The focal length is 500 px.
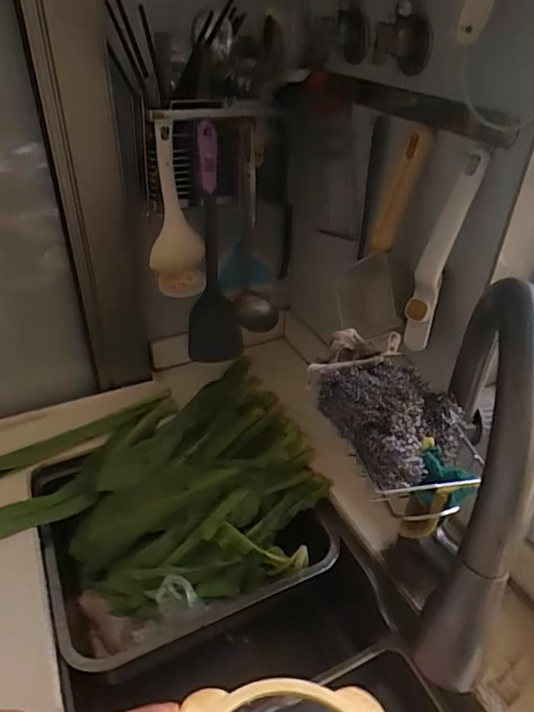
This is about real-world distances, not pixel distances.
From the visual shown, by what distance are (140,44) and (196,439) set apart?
0.490 meters

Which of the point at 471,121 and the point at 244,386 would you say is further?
the point at 244,386

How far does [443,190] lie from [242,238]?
1.095ft

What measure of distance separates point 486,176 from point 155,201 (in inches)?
15.24

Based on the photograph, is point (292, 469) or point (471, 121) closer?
point (471, 121)

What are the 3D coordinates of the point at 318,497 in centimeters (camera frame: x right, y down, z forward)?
(6.9, 19.2, 67.9)

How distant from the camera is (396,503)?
1.368 ft

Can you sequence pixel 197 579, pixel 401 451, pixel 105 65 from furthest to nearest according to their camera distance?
pixel 197 579 → pixel 105 65 → pixel 401 451

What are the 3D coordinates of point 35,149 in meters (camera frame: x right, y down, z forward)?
(-0.771, -0.688, 1.672)

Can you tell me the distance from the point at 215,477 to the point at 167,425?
0.132 m

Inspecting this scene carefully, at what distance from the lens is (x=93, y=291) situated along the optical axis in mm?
766

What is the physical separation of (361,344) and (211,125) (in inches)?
14.04

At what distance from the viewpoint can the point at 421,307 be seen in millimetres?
549

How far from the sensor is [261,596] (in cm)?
59.5

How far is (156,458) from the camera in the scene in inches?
28.40

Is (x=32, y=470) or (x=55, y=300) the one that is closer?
(x=32, y=470)

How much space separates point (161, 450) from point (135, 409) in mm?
97

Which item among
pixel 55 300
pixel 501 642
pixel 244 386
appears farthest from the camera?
pixel 55 300

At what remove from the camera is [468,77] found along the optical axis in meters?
0.493

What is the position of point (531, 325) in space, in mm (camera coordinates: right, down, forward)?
(146, -17, 277)

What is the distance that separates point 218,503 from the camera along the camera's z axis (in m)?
0.682

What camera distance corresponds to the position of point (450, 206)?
0.510 m

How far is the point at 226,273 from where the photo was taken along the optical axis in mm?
784
